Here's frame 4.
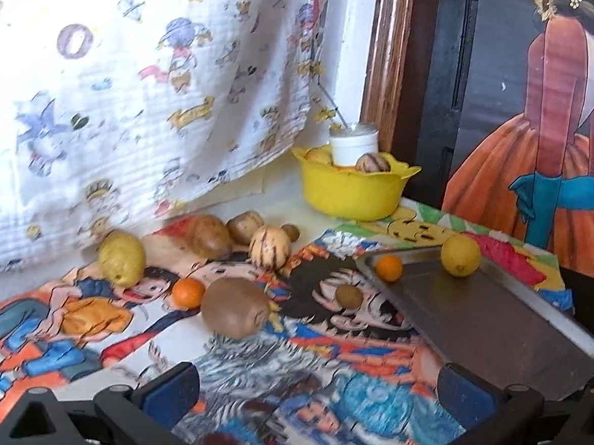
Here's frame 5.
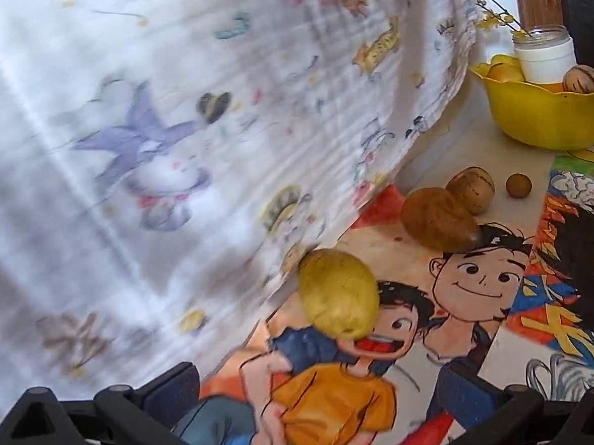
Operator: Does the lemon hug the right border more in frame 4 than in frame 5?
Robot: Yes.
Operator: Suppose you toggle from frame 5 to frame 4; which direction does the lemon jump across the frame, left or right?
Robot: Right.
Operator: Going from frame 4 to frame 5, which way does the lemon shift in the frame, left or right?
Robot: Left.
